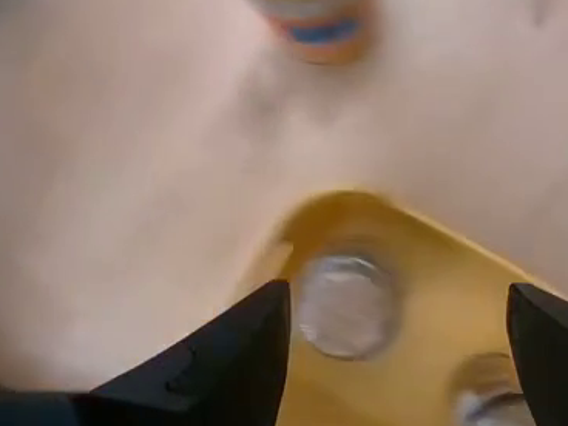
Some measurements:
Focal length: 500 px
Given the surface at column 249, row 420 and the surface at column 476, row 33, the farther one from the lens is the surface at column 476, row 33.
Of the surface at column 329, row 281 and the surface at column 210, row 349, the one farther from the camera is the surface at column 329, row 281.
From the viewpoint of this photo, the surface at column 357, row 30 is 19.6 cm away.
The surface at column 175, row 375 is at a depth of 6.7 cm.
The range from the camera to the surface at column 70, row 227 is 26.0 cm.
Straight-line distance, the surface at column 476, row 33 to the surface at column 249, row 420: 19.2 cm.
